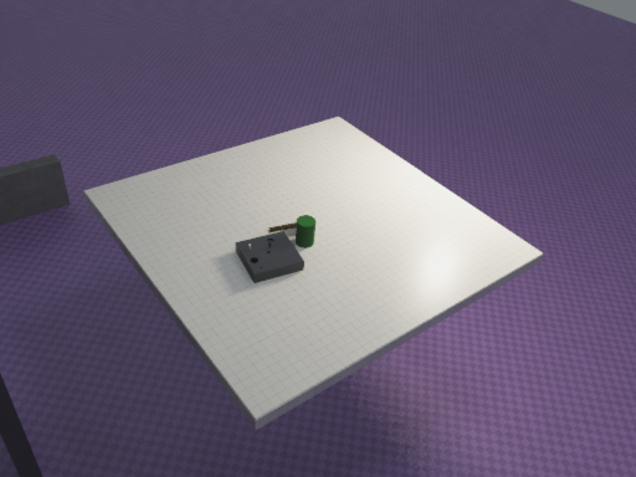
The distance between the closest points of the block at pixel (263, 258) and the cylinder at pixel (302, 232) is 2.0cm.
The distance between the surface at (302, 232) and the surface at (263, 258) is 10.3cm.
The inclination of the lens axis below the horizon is 39°.
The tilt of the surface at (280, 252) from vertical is 90°.
